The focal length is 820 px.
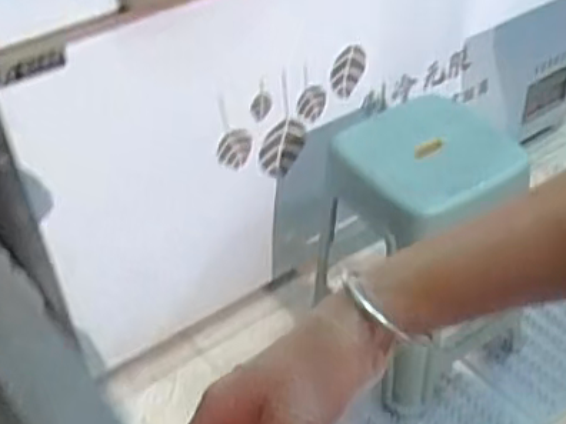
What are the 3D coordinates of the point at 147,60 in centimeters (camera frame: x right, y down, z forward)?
(-19.9, -22.5, 124.4)

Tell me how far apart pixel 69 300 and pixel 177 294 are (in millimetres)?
209

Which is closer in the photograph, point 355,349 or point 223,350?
point 355,349

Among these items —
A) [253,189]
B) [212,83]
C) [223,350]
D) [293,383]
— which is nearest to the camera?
[293,383]

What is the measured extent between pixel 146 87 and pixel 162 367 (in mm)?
619

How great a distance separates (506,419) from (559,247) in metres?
1.235

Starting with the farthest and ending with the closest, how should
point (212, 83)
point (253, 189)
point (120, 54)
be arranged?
point (253, 189)
point (212, 83)
point (120, 54)

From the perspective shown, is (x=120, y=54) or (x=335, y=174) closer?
(x=120, y=54)

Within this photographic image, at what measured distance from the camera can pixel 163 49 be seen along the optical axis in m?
1.249

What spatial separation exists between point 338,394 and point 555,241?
0.434ft

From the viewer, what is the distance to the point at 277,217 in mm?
1602

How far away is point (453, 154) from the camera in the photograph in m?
1.382

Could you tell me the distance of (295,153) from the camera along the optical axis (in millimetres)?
1541

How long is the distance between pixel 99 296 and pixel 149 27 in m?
0.510

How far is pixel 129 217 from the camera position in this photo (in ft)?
4.639

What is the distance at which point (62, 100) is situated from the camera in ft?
3.968

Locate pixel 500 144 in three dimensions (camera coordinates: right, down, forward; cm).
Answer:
(38.1, -11.7, 140.5)

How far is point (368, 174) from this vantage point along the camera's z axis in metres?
1.382

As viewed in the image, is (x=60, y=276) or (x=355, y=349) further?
(x=60, y=276)

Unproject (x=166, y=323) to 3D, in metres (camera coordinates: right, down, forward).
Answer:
(-0.226, 0.219, 1.617)

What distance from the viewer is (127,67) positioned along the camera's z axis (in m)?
1.233

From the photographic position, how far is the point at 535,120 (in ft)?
6.627

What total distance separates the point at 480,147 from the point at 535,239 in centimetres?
102.6
